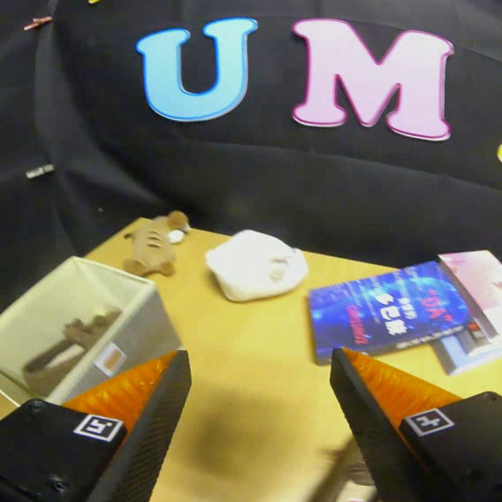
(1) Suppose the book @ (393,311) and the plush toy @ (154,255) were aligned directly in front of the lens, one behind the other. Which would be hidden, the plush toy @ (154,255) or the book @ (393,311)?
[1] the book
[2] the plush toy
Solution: 2
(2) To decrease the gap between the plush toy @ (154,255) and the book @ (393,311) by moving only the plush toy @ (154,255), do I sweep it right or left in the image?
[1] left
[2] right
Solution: 2
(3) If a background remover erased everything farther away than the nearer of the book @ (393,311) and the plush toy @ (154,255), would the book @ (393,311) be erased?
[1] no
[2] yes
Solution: 1
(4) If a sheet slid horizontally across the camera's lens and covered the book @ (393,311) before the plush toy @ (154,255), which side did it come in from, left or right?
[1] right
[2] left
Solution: 1
